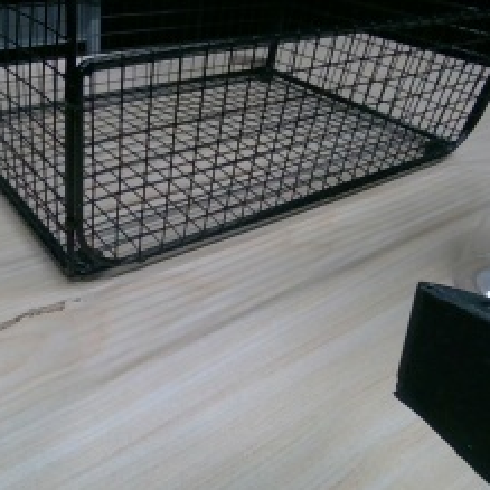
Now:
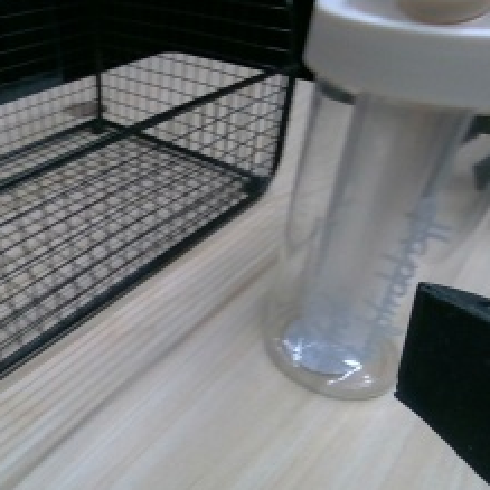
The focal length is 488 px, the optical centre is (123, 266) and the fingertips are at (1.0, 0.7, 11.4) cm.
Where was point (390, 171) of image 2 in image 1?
out of view
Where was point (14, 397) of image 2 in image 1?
[188, 272]
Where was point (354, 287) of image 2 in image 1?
out of view
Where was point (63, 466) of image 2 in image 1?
[240, 337]
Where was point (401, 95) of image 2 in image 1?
out of view
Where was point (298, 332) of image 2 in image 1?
out of view
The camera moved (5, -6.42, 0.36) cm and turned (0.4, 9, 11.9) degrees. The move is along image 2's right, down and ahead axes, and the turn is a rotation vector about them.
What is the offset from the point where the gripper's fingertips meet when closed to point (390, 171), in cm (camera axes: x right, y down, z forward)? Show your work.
Same point in image 1: out of view, so can't triangulate
Depth: about 16.2 cm
Right of the camera = (x - centre x) * depth / focal length = (390 - 123) * 16.2 / 488 = 8.9 cm
Down from the camera = (y - centre y) * depth / focal length = (171 - 266) * 16.2 / 488 = -3.2 cm
Offset = (right, down, depth) - fingertips = (8.9, -3.2, 16.2) - (1.0, 0.7, 11.4) = (7.9, -3.9, 4.8) cm
Between the fingers? no
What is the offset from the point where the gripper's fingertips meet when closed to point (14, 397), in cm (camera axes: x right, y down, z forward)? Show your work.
Same point in image 1: (188, 272)
Lens distortion: small
Corrected for the turn = (188, 272) rotated by (-0.4, -9, -11.9) degrees = (112, 270)
Parallax in y = 270 - 397 = -127 px
Pixels from centre = 270 - 266 = 4 px
Depth = (focal length * move down - pixels from centre * move ahead) / parallax = (488 * (-6.42) - 4 * 0.36) / (-127) = (-3132.96 - 1.44) / (-127) = -3134.4 / (-127) = 24.7 cm
Right of the camera = (x - centre x) * depth / focal length = (14 - 123) * 24.7 / 488 = -5.5 cm
Down from the camera = (y - centre y) * depth / focal length = (397 - 266) * 24.7 / 488 = 6.6 cm
Offset = (right, down, depth) - fingertips = (-5.5, 6.6, 24.7) - (1.0, 0.7, 11.4) = (-6.5, 5.9, 13.3) cm
Between the fingers? no
